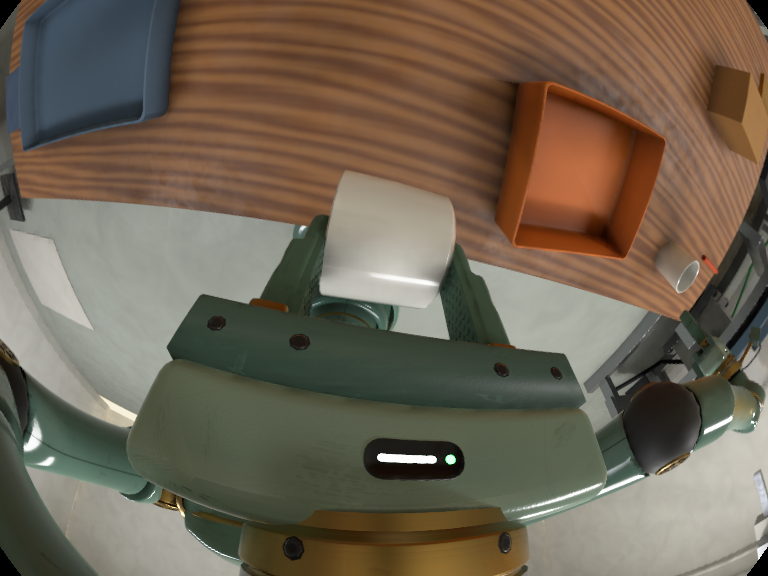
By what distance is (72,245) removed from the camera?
115.2 centimetres

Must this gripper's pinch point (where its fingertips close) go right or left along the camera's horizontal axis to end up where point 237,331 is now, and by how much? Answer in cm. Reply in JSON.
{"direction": "left", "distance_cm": 3.5}

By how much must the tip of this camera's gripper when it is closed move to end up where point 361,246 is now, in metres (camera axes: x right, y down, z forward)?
(-0.012, 0.006, -0.028)

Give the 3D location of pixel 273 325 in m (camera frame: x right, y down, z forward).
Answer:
(-0.026, 0.009, 0.061)

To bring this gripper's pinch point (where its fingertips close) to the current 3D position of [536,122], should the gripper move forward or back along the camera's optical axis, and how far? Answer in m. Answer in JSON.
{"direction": "forward", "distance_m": 0.072}

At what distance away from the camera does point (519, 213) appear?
0.28m

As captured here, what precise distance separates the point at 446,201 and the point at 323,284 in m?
0.07

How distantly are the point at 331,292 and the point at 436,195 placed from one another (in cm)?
7.5

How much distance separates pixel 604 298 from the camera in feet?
4.77

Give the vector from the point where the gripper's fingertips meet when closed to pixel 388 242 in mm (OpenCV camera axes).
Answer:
(0, 4, -28)

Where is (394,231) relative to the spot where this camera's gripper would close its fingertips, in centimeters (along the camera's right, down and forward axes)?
(0.3, -0.1, -2.8)

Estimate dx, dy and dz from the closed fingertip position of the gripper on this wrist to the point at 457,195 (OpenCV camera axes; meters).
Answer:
(0.094, -0.097, 0.192)

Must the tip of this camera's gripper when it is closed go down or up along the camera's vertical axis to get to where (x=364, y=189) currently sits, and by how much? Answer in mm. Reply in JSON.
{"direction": "up", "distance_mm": 22}

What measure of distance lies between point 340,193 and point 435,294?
0.07 m

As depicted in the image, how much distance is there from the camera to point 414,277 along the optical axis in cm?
13.1

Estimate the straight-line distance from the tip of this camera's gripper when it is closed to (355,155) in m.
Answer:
0.21

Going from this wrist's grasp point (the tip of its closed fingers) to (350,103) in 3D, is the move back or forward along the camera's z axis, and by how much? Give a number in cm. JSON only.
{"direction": "forward", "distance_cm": 12.1}

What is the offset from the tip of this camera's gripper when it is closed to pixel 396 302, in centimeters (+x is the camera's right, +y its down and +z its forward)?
(0.5, 3.2, -0.4)

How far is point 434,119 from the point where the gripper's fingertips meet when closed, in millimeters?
225

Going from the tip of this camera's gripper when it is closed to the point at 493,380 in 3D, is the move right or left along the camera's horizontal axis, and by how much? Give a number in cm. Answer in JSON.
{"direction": "right", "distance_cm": 2.5}
